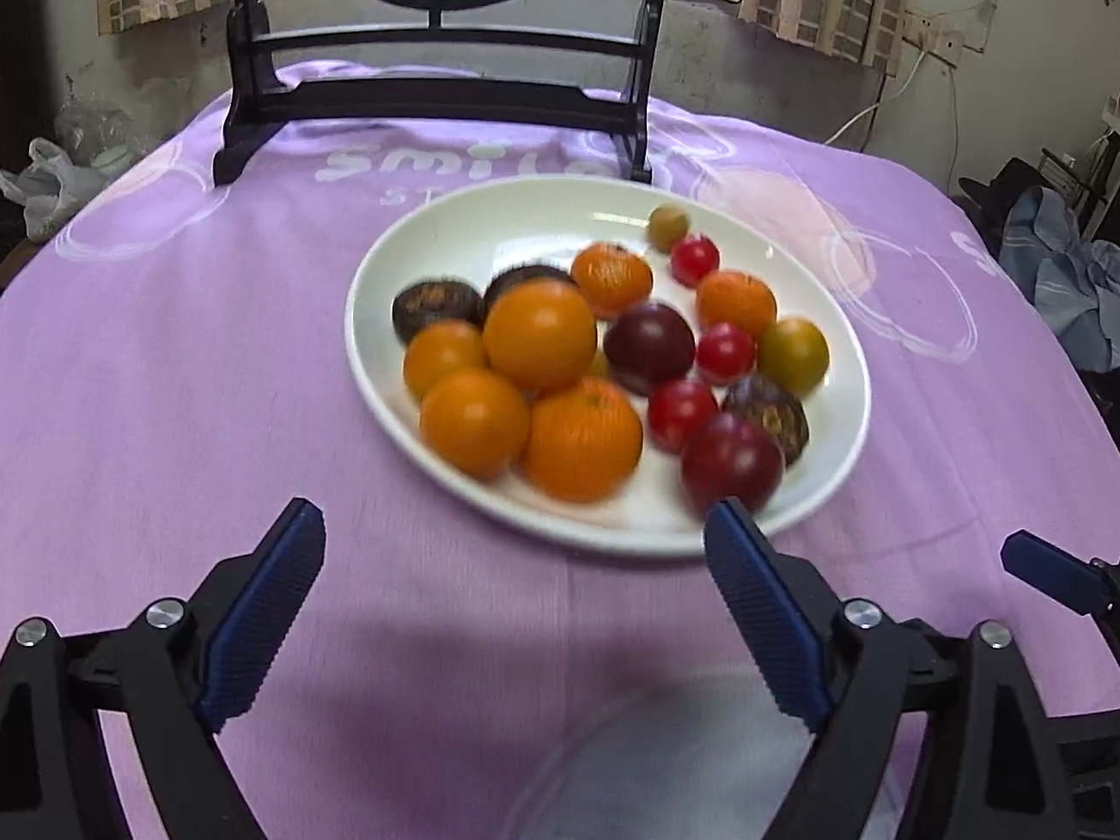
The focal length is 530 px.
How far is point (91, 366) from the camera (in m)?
0.221
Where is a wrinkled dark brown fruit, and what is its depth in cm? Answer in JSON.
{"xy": [757, 398], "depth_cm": 20.5}
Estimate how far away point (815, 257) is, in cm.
33.9
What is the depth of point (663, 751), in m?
0.135
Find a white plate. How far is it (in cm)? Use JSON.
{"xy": [475, 232], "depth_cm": 30.4}
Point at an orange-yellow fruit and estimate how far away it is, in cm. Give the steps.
Position in the image: (475, 417)
Edge pixels: (434, 386), (519, 454)
Size in pixels = √((519 − 434)² + (454 − 386)²) = 109 px
Physical size ≈ 3.6 cm
Depth = focal length × physical size / size in pixels = 530 × 3.6 / 109 = 17.5 cm
